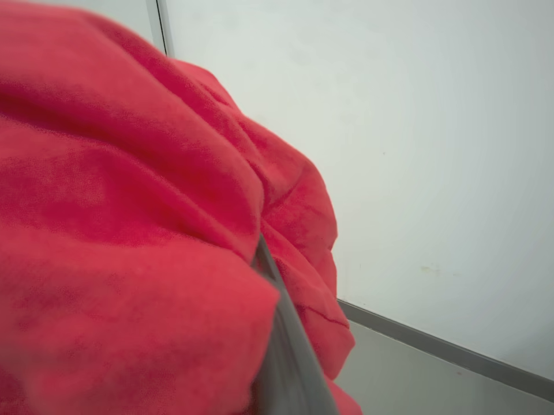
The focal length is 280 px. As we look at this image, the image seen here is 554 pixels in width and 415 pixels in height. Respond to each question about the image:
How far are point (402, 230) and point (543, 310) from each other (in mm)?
253

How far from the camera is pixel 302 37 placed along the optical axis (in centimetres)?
53.4

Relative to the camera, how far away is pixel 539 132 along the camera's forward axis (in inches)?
15.83

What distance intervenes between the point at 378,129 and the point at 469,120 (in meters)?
0.132

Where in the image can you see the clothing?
[82, 230]

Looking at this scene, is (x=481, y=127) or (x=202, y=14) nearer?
(x=481, y=127)

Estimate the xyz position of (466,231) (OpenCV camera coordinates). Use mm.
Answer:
(321, 41, 499)

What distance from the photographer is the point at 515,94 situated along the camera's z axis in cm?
40.3

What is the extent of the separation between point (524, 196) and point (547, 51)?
0.631 feet

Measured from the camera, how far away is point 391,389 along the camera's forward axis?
567 mm

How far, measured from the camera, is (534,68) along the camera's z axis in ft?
1.252

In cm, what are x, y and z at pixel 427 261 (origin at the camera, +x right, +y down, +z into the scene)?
(28.7, 10.4, 55.7)

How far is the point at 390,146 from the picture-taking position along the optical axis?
51.9 centimetres

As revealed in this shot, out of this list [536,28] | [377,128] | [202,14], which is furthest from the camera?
[202,14]

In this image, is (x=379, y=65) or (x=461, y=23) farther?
(x=379, y=65)

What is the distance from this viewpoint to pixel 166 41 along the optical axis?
693 mm

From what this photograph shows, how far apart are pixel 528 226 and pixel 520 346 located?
0.242 meters

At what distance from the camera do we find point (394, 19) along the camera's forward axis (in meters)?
0.447
